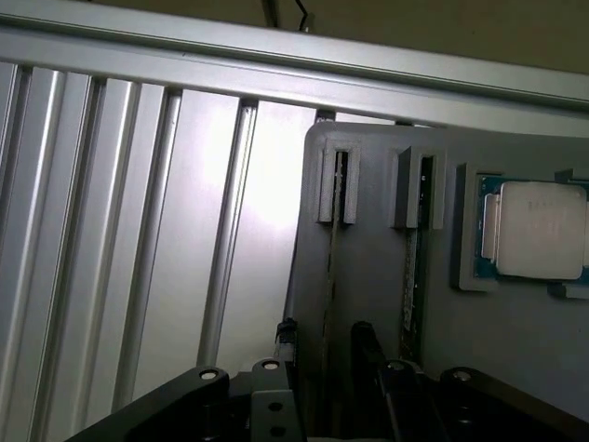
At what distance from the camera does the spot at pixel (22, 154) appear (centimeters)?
approximately 18.6 centimetres

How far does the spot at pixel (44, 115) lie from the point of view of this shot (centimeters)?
approximately 18.6 centimetres

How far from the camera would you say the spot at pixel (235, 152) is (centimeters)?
approximately 18.6 centimetres

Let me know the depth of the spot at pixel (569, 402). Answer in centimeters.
approximately 16.7 centimetres

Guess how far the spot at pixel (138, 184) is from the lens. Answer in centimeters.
approximately 18.5 centimetres

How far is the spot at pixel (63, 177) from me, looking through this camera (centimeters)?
approximately 18.5 centimetres

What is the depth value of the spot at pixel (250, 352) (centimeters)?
approximately 18.0 centimetres

